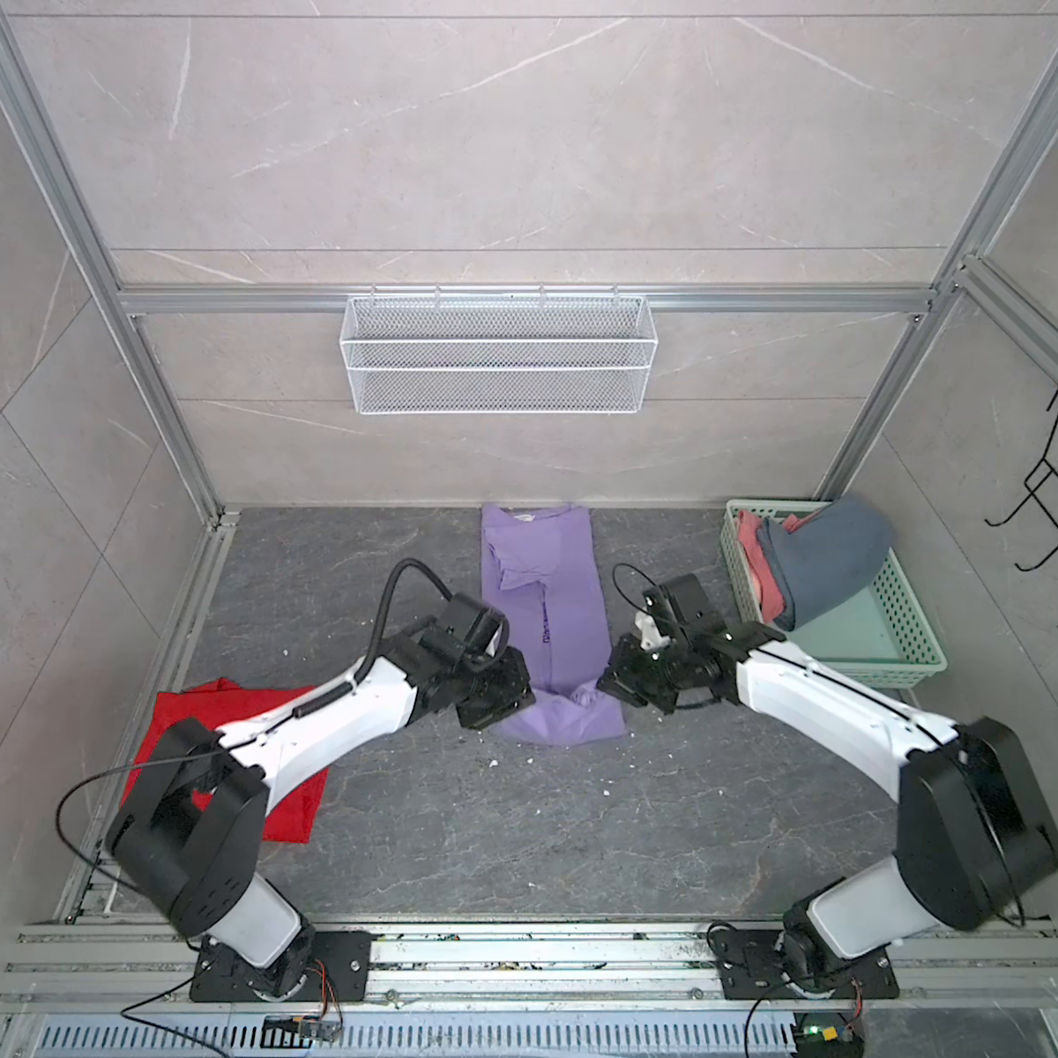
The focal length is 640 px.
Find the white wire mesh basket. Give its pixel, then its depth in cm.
(533, 368), 95.0 cm
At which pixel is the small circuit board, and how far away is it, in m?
(276, 1029), 0.735 m
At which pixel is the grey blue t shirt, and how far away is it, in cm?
(829, 561), 101.4 cm
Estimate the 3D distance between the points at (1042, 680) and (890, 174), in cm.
66.9
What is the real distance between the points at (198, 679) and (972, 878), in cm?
96.9
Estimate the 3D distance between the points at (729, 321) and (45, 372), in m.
0.946
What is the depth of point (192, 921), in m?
0.444
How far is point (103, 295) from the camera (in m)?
0.902
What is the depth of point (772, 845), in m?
0.842
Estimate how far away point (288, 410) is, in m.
1.091
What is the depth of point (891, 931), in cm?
55.7
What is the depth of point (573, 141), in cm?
78.5
